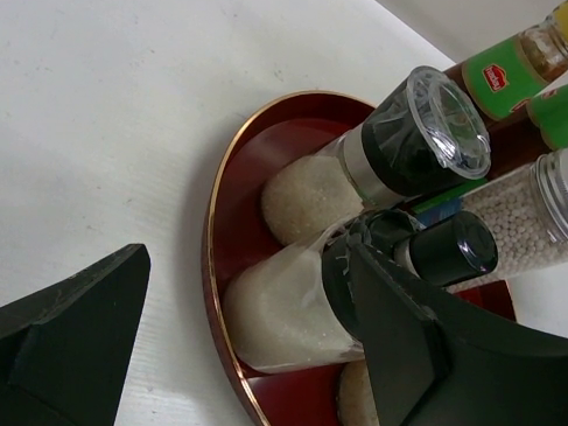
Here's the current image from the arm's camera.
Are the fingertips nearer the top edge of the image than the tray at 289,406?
Yes
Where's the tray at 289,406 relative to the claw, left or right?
Right
